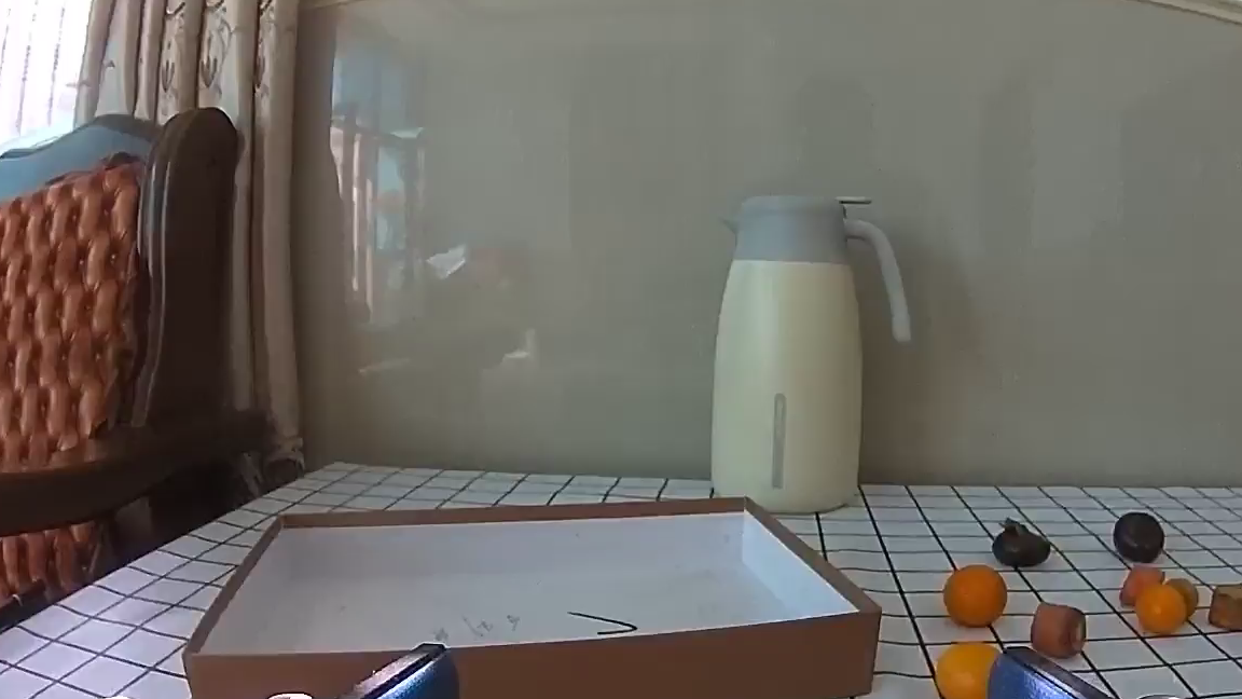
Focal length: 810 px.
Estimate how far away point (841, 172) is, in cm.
77.6
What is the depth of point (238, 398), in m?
0.797
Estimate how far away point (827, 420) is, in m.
0.691
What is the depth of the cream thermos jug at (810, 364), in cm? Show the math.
Actual span ≈ 27.1 cm
Edge pixels: (795, 511), (827, 199)
Span in the image = √((827 - 795)² + (511 - 199)²) = 314 px
Depth = focal length × actual span / span in the image = 810 × 27.1 / 314 = 69.9 cm
